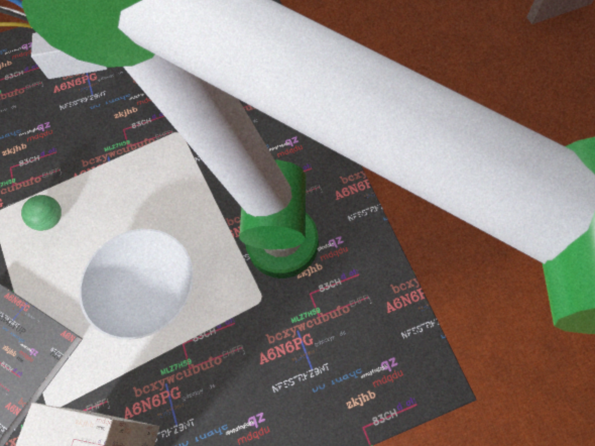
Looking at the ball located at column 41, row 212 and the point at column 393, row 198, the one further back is the point at column 393, row 198.
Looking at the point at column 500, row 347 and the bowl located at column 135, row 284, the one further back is the point at column 500, row 347.
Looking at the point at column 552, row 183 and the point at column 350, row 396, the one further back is the point at column 350, row 396.
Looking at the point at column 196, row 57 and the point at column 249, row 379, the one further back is the point at column 249, row 379.
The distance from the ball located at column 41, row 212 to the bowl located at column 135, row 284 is 180 mm.
